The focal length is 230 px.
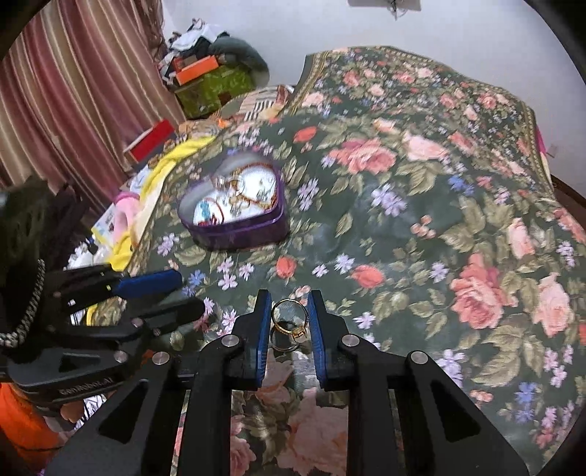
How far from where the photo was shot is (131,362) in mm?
79

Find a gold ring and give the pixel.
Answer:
(289,319)

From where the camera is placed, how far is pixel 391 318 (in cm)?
13.5

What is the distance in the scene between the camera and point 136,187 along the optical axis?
0.671 metres

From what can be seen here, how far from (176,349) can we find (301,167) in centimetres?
19.6

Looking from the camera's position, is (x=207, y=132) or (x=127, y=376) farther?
(x=207, y=132)

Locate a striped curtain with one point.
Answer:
[73,110]

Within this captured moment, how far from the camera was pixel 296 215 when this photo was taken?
7.94 inches

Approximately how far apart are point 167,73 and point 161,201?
5.441ft

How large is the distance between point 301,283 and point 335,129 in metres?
0.170

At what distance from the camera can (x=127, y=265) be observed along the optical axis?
0.939 feet

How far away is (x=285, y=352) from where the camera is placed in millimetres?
134

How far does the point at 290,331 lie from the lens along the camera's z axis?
0.142 meters

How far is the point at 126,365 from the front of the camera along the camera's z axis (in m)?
0.074

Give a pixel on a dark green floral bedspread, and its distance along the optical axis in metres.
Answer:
[421, 220], 0.151 metres

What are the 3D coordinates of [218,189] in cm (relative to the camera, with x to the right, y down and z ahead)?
(-6.5, -5.2, 20.9)

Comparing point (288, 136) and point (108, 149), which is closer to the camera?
point (288, 136)

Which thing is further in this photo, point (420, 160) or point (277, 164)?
point (277, 164)

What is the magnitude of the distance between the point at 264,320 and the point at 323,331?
0.083 feet

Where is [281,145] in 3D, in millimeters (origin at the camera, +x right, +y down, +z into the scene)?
(-5, -116, 252)
